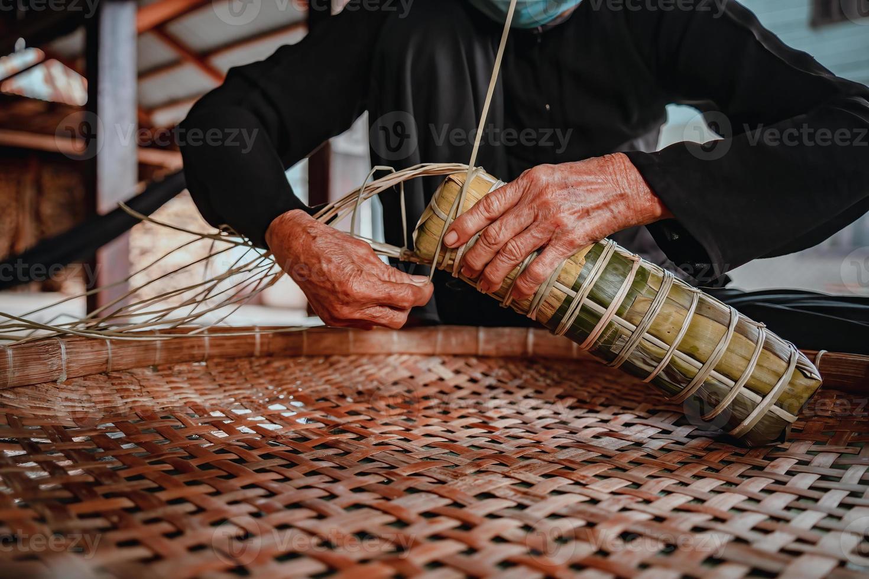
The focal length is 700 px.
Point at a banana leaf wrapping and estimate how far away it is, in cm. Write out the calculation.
Location: (647, 329)
Edge pixels: (427, 207), (800, 409)
Size in the image = sqrt((800 - 427)^2 + (409 - 207)^2) = 424 px
True size: about 37.0 cm
Depth = focal length * true size / size in the image = 700 * 37.0 / 424 = 61.1 cm
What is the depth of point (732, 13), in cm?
79.2
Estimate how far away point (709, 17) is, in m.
0.797
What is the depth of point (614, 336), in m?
0.616
